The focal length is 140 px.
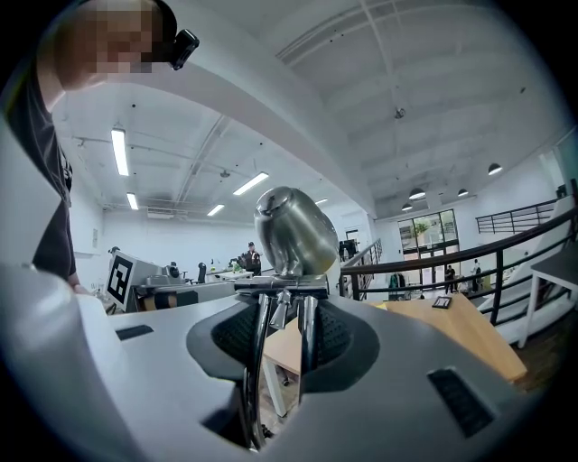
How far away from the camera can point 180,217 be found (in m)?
4.658

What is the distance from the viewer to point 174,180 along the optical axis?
10.675 feet

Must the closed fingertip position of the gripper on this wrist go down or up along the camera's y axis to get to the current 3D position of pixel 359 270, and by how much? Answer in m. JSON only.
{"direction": "down", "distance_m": 0.361}

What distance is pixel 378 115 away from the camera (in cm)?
211.4

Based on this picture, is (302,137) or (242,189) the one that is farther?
(242,189)

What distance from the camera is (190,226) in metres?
5.246

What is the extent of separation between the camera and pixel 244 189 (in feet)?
10.775

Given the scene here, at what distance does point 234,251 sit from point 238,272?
3.298 metres

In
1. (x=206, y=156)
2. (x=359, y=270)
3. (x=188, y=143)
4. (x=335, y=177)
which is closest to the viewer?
(x=359, y=270)

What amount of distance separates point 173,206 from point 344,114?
20.599 ft

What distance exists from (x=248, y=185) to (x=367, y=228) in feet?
16.051

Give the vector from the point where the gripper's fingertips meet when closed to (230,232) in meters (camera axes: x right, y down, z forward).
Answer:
(-2.833, 0.181, 6.345)

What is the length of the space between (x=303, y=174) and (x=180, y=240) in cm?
564.7

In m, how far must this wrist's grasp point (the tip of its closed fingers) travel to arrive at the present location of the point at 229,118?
2.827

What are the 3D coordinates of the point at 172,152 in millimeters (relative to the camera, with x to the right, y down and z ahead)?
(-2532, -1653, 2210)

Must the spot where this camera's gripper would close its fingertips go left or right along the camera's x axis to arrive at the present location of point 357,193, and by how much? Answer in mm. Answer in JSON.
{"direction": "right", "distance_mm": 1450}

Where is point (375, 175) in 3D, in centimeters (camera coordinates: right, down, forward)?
(344.7, -206.8, 467.8)

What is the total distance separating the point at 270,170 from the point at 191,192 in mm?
3227

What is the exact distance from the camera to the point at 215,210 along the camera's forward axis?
4.539 metres

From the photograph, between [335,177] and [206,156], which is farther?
[206,156]

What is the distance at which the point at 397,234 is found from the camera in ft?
21.283

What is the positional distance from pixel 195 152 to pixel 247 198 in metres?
3.541

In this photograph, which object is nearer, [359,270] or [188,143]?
[359,270]

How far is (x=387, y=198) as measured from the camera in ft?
22.140

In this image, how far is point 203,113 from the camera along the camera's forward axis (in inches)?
64.28

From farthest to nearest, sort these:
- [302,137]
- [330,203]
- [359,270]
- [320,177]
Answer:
[330,203], [320,177], [359,270], [302,137]

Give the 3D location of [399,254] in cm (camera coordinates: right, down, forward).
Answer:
(634.9, 155.8, 643.4)
